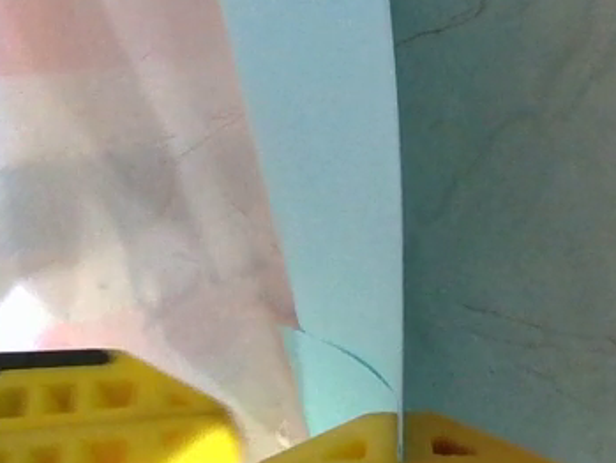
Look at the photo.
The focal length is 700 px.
I need to know which of the point at (438,264) and the point at (53,204) is farther from the camera. Answer: The more distant is the point at (53,204).
Has the point at (20,15) got more than 10 centimeters of space between it and the camera? Answer: Yes
The point at (592,115) — depth? Answer: Roughly 9 centimeters.
